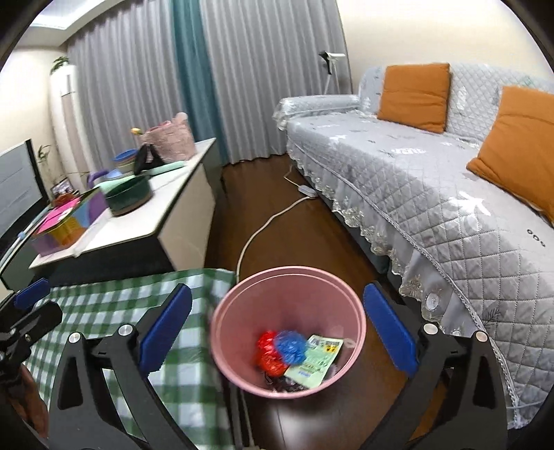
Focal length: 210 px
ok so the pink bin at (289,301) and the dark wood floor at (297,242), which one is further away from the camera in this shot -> dark wood floor
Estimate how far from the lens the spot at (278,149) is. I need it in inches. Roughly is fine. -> 84
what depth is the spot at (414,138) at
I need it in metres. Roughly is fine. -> 0.63
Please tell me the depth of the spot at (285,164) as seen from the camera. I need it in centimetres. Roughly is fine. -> 187
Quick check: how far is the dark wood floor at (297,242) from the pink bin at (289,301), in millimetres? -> 498
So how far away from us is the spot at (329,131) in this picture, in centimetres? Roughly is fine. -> 88
